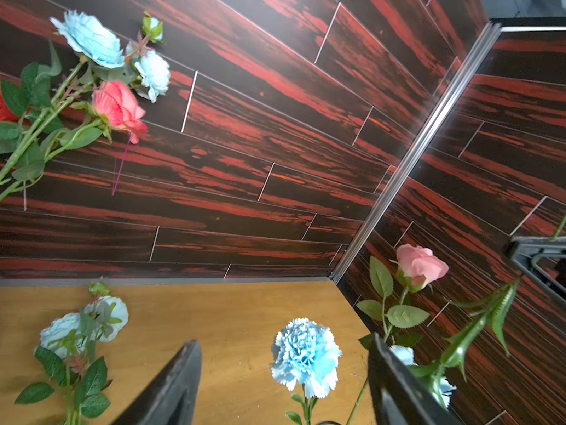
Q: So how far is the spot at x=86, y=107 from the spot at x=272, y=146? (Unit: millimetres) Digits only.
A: 356
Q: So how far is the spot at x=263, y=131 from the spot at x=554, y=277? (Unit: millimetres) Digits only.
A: 496
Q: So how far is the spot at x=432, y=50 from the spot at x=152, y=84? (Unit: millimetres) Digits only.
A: 717
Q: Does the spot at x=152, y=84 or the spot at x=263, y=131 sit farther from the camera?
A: spot at x=263, y=131
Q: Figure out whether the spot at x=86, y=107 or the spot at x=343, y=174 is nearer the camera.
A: spot at x=86, y=107
